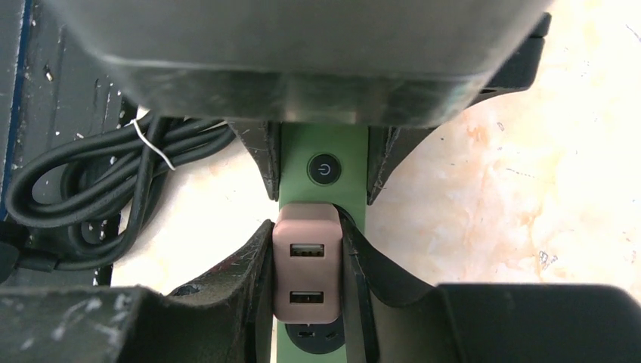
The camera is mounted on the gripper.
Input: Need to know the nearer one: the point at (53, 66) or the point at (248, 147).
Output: point at (248, 147)
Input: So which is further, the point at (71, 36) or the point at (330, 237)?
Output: point at (71, 36)
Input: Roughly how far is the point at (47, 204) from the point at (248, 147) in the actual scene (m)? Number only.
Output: 0.138
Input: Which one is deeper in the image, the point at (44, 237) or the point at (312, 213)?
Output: point at (44, 237)
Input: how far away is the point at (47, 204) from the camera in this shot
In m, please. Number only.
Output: 0.186
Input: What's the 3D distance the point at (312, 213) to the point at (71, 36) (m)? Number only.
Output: 0.188
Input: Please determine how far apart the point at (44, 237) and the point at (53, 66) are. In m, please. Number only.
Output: 0.104
